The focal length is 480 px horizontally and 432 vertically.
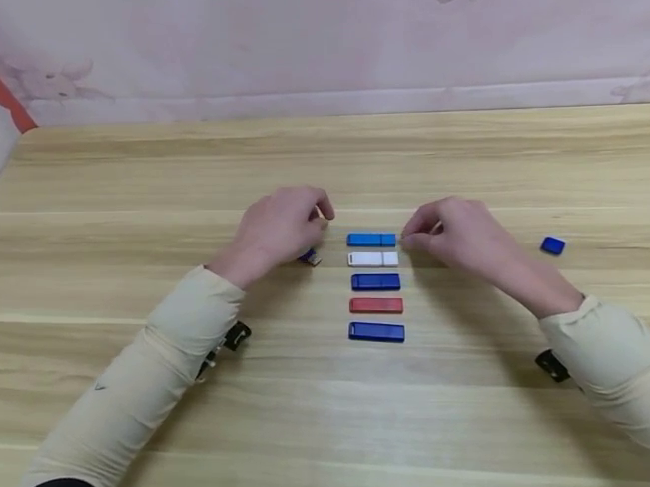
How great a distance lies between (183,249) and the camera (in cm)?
57.4

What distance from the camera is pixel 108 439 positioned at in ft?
1.156

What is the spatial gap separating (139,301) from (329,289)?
0.225m

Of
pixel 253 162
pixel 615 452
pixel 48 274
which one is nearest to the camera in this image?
pixel 615 452

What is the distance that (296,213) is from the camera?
452 mm

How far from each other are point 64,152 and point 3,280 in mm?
221

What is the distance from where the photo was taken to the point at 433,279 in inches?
21.27

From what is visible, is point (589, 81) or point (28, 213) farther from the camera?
point (589, 81)

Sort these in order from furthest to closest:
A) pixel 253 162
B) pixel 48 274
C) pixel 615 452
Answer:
pixel 253 162
pixel 48 274
pixel 615 452

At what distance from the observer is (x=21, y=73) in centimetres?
61.8

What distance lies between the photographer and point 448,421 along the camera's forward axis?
466mm

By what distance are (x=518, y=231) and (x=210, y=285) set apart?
1.216 ft

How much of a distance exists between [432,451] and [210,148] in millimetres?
487

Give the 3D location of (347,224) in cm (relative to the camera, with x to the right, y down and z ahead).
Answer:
(2.6, -2.6, 58.2)

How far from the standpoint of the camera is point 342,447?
1.483 feet

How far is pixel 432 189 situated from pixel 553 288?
23.1 centimetres

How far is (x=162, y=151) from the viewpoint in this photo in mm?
653

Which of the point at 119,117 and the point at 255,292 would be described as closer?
the point at 255,292

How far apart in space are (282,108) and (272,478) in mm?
519

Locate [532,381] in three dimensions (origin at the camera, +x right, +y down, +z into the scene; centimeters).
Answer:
(19.5, 14.5, 48.4)

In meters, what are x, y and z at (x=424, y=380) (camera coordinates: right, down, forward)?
(0.096, 0.148, 0.486)

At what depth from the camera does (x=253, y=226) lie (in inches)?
17.17
